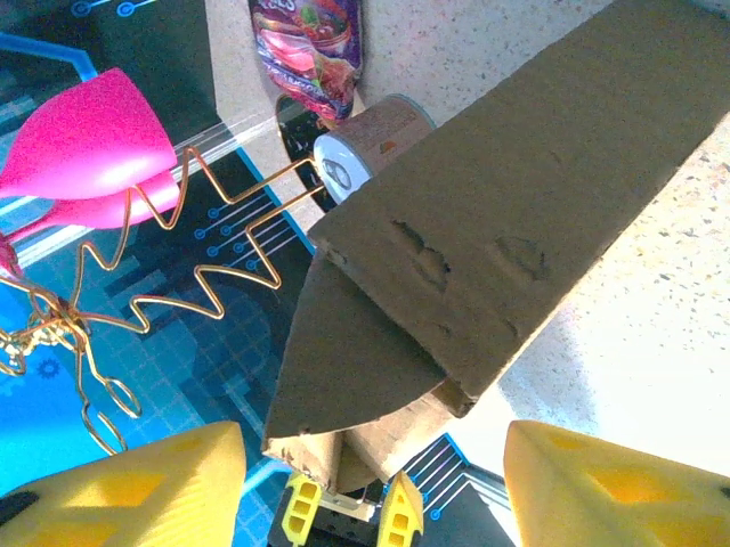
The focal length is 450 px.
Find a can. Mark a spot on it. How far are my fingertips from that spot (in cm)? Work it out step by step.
Where the fingertips would meet: pixel (373, 443), depth ≈ 9.3 cm
Can: pixel (366, 143), depth ≈ 28.8 cm
Ahead = object depth − fingertip depth = 28.8 − 9.3 = 19.5 cm
Right of the fingertips ≈ -0.1 cm
Down from the fingertips ≈ -12.2 cm
Straight-line distance = √(ahead² + right² + down²) = √(19.5² + (-0.1)² + (-12.2)²) = 23.0 cm
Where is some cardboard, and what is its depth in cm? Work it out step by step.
Pixel: (470, 238)
Edges: (415, 146), (565, 296)
Size in the image = √((565 − 415)² + (296 − 146)²) = 212 px
Real size ≈ 5.4 cm
Depth = focal length × real size ÷ size in the image = 450 × 5.4 ÷ 212 = 11.5 cm
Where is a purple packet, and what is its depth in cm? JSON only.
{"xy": [308, 39], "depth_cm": 32.1}
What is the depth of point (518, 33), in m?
0.214
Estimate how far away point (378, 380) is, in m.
0.101
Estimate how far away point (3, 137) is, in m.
0.492
